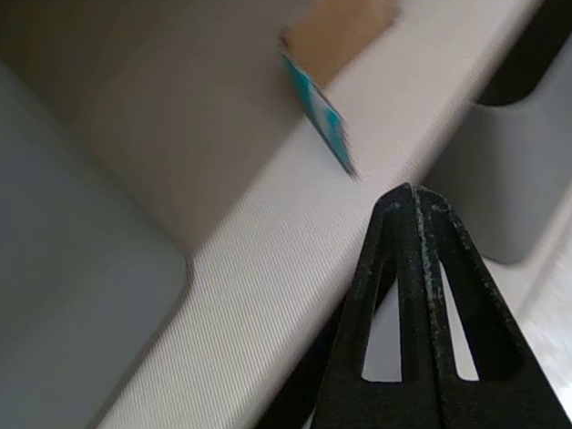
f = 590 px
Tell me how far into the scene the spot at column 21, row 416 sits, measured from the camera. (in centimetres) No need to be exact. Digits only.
24

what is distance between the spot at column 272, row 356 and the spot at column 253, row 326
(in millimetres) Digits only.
19

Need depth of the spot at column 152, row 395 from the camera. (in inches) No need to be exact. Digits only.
12

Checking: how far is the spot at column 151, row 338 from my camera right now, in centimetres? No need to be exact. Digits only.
30

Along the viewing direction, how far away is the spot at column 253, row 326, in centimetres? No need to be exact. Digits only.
30

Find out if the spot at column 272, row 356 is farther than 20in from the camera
nope

